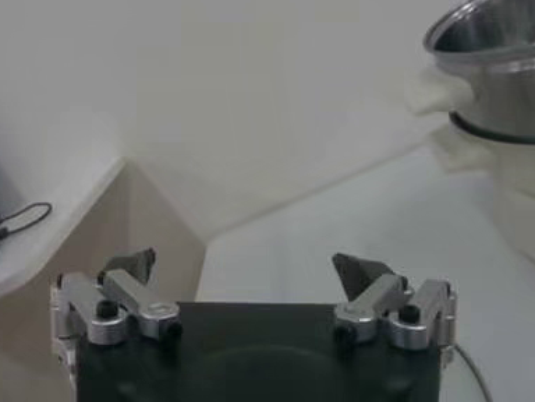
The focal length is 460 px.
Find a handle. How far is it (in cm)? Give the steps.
Position in the image: (438, 92)
Endpoints: (404, 93), (468, 84)
Size in the image = √((468 - 404)² + (93 - 84)²) = 65 px
True size ≈ 5.6 cm
Distance from the camera = focal length × true size / size in the image = 460 × 5.6 / 65 = 39.6 cm
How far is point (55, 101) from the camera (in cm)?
77.3
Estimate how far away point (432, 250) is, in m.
0.511
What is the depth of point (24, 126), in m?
0.794
